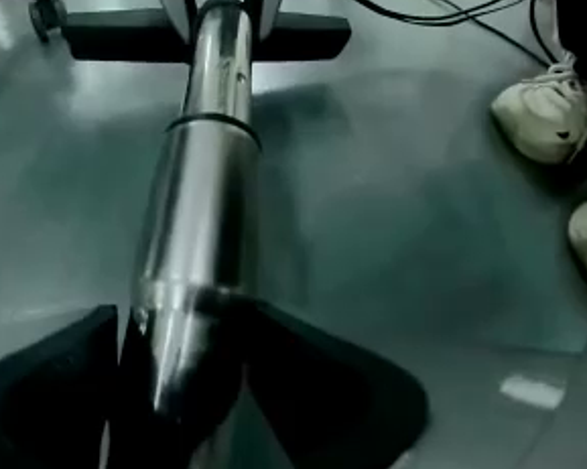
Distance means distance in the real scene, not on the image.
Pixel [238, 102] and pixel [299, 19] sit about 17 centimeters from each other.
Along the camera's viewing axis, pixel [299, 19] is 24 centimeters out.
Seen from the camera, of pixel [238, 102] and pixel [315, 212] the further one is pixel [315, 212].
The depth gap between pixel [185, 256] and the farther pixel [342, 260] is 11 centimeters.
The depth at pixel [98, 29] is 16 centimeters.
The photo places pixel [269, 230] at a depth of 20 centimeters.
